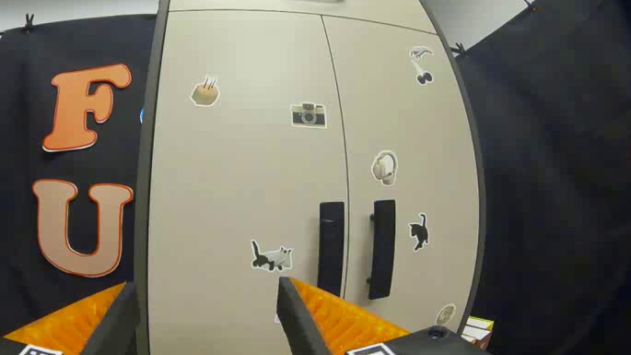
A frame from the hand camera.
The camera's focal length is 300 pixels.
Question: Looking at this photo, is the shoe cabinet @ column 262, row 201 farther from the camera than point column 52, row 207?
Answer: no

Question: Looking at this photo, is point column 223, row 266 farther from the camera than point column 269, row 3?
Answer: no

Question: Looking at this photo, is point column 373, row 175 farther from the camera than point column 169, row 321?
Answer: yes

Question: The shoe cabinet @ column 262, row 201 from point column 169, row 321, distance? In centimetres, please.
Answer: approximately 22.5 centimeters

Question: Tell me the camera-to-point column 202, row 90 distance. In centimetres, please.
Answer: approximately 36.7 centimeters

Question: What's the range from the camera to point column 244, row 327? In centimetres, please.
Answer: approximately 34.6 centimeters

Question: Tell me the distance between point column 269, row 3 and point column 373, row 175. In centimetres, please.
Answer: approximately 36.5 centimeters

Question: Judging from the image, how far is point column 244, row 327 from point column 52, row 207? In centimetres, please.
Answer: approximately 74.2 centimeters

